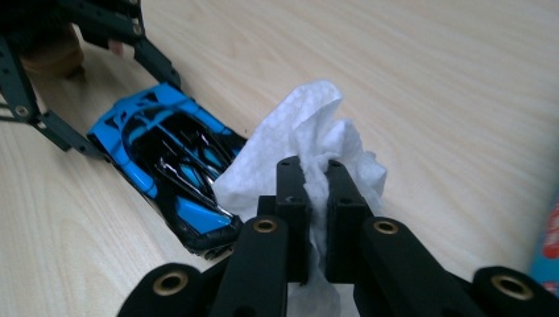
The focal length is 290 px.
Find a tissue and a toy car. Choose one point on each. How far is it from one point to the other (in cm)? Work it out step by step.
Tissue: pixel (299, 131), depth ≈ 8.4 cm
Toy car: pixel (168, 144), depth ≈ 16.6 cm
Offset in the image plane ≈ 7.0 cm
Depth offset = 16.6 - 8.4 = 8.2 cm
Straight-line distance = √(offset in the image plane² + depth offset²) = √(7.0² + 8.2²) = 10.8 cm
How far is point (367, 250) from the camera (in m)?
0.063
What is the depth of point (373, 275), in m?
0.061
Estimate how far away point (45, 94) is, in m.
0.242
